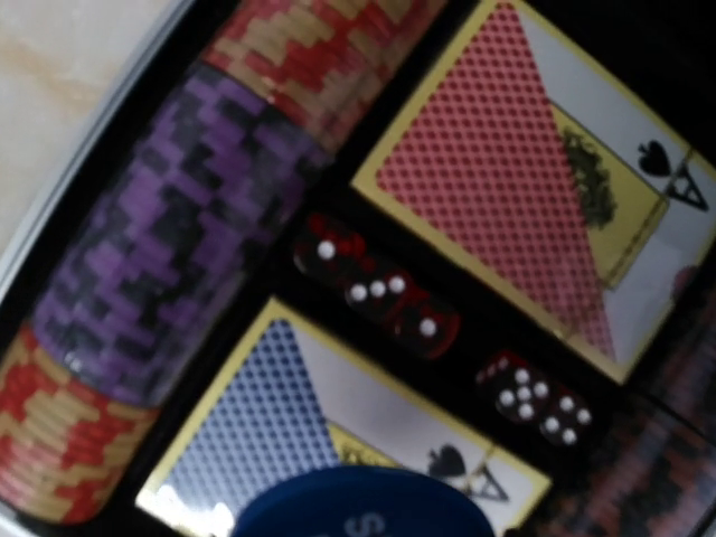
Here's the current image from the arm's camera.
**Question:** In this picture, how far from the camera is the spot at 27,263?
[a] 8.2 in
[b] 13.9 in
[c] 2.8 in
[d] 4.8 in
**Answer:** [d] 4.8 in

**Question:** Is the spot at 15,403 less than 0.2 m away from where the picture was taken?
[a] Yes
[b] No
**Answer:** [a] Yes

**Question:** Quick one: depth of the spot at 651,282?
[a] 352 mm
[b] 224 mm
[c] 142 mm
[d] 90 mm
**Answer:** [c] 142 mm

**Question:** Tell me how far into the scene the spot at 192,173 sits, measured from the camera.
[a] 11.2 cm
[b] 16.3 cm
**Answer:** [a] 11.2 cm

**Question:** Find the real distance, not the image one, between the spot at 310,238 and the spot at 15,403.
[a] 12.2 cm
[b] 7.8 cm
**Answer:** [b] 7.8 cm

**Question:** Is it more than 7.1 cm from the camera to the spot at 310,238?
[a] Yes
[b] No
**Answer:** [a] Yes

